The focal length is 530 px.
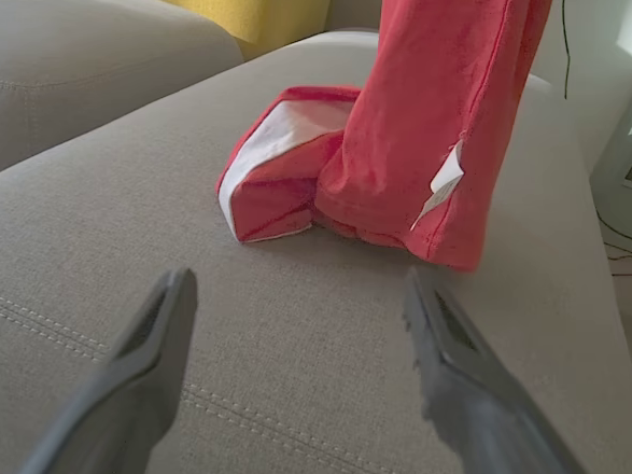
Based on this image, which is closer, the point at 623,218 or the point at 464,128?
the point at 464,128

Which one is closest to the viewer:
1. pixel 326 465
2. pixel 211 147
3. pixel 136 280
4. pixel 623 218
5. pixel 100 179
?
pixel 326 465

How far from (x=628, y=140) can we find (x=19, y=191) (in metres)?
1.333

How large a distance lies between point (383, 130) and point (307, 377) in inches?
6.07

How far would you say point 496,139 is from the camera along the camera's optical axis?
30.0 centimetres

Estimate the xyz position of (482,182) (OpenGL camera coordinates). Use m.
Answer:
(0.099, 0.033, -0.313)

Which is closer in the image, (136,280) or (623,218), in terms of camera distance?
(136,280)

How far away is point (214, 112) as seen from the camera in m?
0.545

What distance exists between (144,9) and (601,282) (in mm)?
810

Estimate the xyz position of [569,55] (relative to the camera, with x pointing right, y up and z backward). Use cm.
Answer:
(62.9, 45.3, -129.0)

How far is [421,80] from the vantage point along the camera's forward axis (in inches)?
11.96

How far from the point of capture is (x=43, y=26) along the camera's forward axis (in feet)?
2.261

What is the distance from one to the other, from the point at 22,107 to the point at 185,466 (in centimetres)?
50.3

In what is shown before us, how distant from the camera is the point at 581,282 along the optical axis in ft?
1.448

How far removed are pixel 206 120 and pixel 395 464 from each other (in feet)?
1.228

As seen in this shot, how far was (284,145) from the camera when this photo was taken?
34.4 cm

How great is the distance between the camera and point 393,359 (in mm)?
321

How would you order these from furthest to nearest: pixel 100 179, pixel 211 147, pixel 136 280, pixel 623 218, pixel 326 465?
pixel 623 218 → pixel 211 147 → pixel 100 179 → pixel 136 280 → pixel 326 465

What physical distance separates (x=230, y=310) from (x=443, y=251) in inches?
5.41

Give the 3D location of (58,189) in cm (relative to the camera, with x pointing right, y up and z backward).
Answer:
(-19.4, 3.6, -39.3)

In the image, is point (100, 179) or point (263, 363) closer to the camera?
point (263, 363)

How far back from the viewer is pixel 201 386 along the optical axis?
29.9cm

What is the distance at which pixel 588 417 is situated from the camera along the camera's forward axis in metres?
0.320
